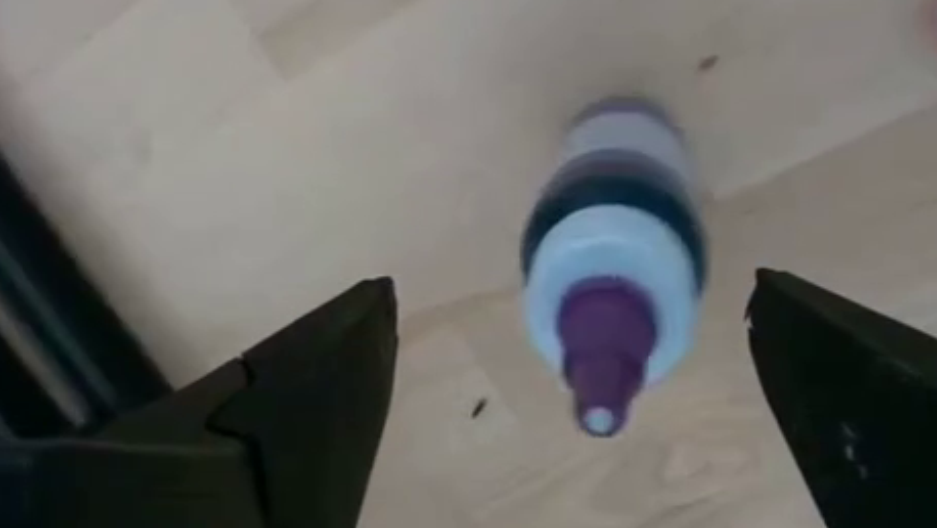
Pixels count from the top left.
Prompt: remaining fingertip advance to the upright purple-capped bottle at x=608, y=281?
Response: approx. 0.6 cm

